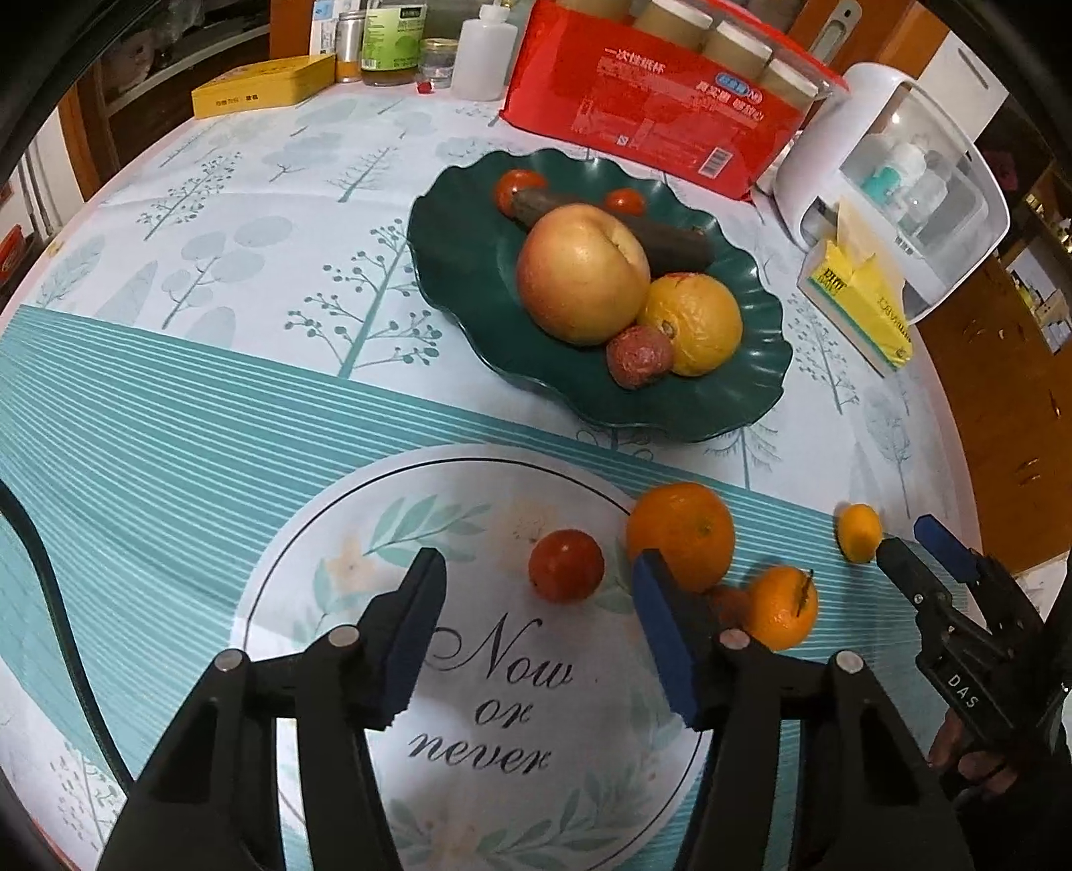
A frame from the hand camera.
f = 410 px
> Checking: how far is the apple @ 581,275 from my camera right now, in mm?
153 mm
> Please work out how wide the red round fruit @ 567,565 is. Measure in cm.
2.8 cm
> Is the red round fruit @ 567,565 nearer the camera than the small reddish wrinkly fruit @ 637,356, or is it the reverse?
The red round fruit
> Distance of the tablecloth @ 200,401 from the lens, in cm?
14.5 cm
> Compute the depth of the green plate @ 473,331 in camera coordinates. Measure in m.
0.164 m
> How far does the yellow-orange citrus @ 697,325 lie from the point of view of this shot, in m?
0.175 m
